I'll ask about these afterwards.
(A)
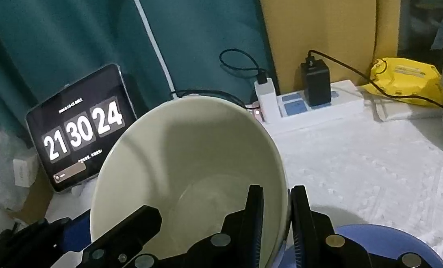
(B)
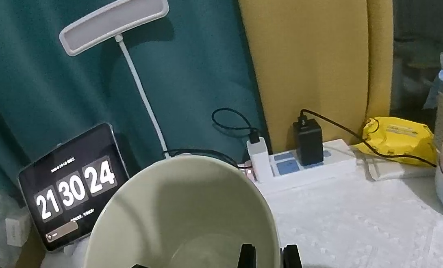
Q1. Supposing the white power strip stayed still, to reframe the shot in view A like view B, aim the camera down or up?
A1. Up

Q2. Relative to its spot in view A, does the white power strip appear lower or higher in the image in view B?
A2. Lower

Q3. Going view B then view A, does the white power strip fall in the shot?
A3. No

